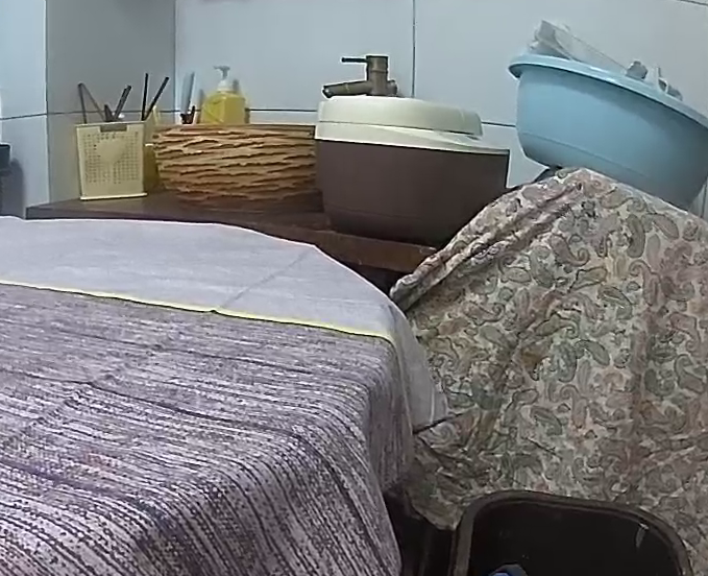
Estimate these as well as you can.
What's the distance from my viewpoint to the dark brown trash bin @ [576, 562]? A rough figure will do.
About 54 cm.
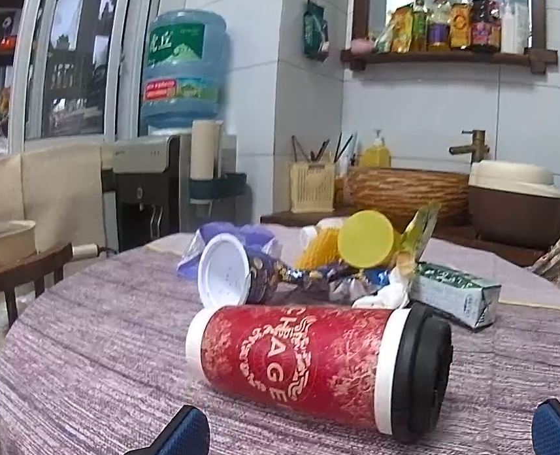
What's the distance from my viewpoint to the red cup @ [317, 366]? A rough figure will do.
About 23 cm.
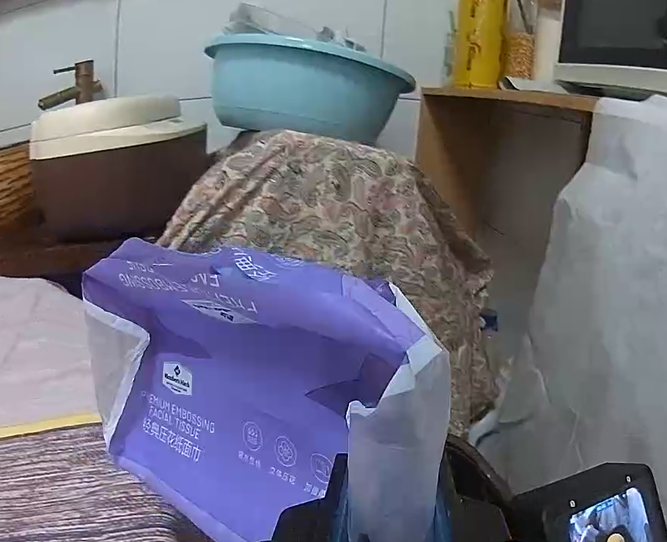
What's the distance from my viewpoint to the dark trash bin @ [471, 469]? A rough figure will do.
About 43 cm.
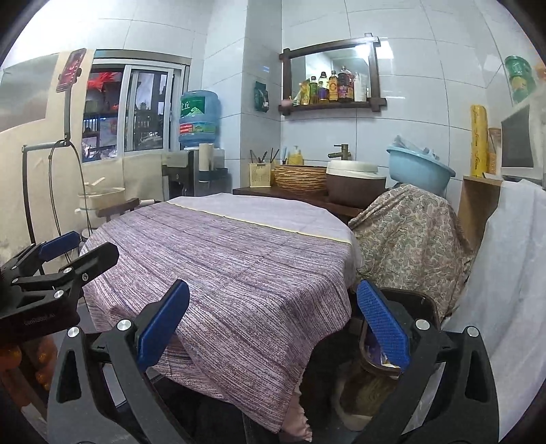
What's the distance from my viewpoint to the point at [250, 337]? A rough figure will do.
About 24 cm.
